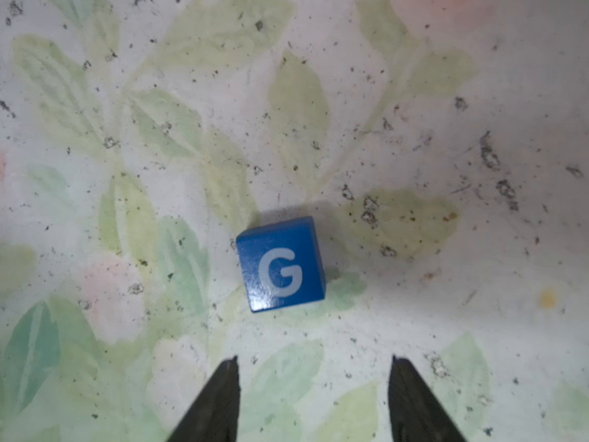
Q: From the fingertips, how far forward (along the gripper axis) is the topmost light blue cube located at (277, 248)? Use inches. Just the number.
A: 1.9
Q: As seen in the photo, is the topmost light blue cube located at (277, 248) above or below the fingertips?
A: above
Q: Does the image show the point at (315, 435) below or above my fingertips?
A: below
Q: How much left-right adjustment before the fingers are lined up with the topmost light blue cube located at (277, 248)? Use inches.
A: 0.5 left
